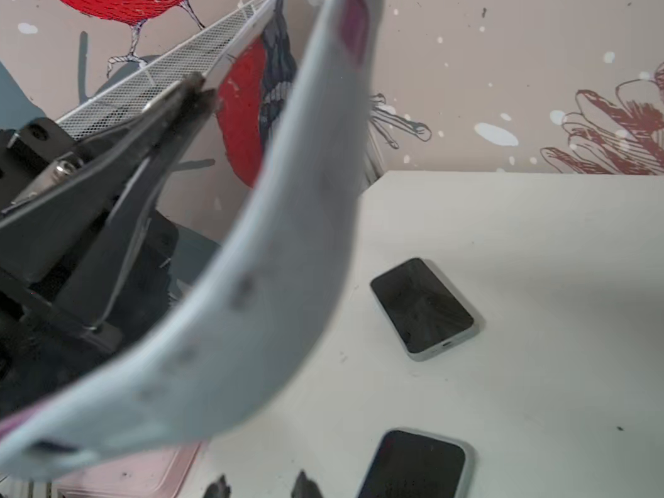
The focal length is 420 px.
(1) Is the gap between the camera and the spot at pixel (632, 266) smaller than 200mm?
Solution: No.
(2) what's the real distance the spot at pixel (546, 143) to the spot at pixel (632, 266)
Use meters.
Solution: Roughly 0.228m.
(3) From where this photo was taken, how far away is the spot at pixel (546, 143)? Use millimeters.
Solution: Roughly 615mm.
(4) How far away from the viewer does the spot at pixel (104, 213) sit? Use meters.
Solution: Roughly 0.126m.
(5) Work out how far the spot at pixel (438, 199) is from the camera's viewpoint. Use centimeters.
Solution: Roughly 68.7cm.
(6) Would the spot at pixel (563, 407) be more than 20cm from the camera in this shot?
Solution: Yes.
